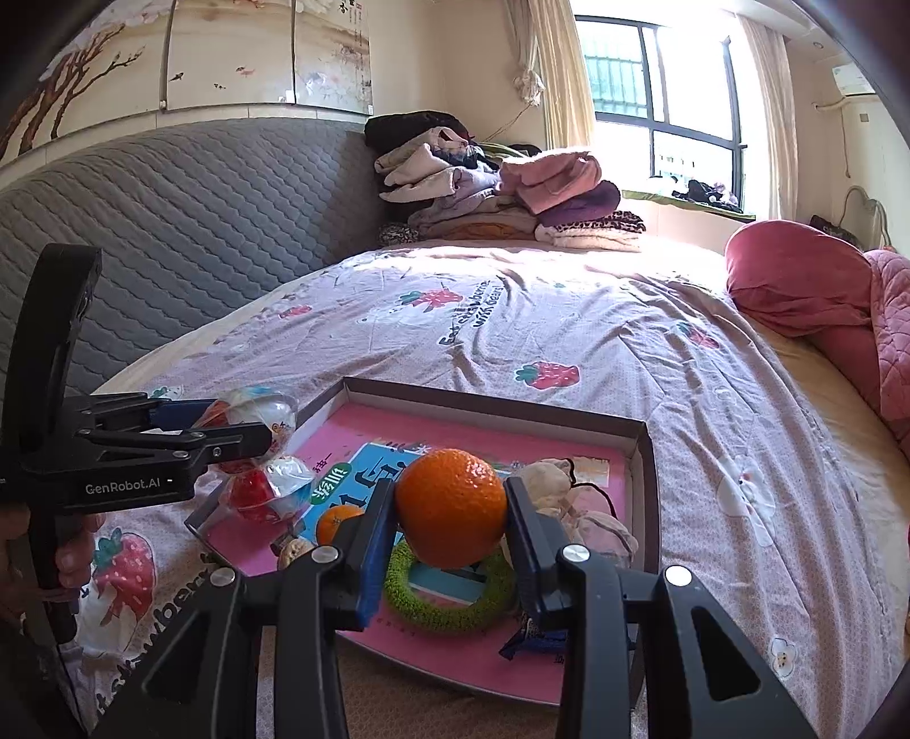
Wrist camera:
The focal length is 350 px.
**Question:** Is the tangerine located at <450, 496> narrow enough to fit in a gripper that opens to 2.1 centimeters?
[A] No [B] Yes
**Answer:** A

**Question:** Which way across the photo must the grey padded headboard located at <210, 214> be dragged so that it reaches the white cloth located at <421, 162>? Choose right or left.
[A] right [B] left
**Answer:** A

**Question:** Vertically in the frame, which direction is the grey padded headboard located at <210, 214> from the tangerine: down or up?
[A] up [B] down
**Answer:** A

